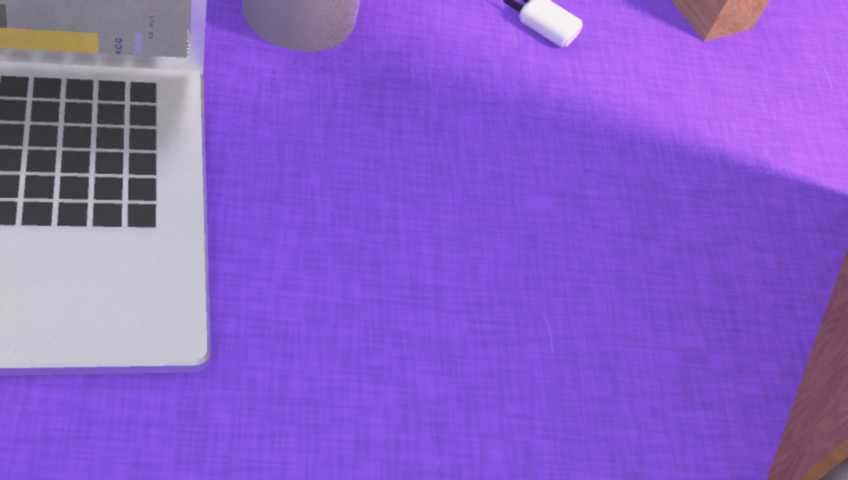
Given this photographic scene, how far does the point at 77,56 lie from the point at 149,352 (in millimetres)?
212

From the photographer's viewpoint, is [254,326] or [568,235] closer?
[254,326]

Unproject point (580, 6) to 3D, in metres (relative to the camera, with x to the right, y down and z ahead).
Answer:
(0.120, -0.178, 0.845)

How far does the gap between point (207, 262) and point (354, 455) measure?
0.456ft

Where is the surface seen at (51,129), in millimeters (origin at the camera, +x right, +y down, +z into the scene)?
(-221, -66, 657)

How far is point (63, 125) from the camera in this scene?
0.661 meters

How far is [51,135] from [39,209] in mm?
55

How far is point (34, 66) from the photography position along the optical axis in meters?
0.683

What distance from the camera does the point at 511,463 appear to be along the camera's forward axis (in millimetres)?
609

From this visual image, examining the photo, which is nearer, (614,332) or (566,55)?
(614,332)

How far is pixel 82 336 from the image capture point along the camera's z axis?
0.585 metres

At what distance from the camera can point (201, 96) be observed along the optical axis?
698 mm

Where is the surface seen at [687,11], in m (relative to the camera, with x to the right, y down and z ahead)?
(0.205, -0.178, 0.859)

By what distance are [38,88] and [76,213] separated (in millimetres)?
97

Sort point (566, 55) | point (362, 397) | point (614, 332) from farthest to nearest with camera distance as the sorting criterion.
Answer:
point (566, 55), point (614, 332), point (362, 397)

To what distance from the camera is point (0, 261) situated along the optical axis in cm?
60.0

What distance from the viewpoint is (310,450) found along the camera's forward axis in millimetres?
588

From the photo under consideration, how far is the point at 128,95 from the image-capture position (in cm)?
68.5

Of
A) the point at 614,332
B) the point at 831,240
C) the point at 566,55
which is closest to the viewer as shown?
the point at 614,332

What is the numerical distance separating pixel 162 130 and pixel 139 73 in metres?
0.048

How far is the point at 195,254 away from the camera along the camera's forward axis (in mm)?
629

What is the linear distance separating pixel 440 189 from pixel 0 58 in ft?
0.931

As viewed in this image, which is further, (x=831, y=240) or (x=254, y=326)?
(x=831, y=240)
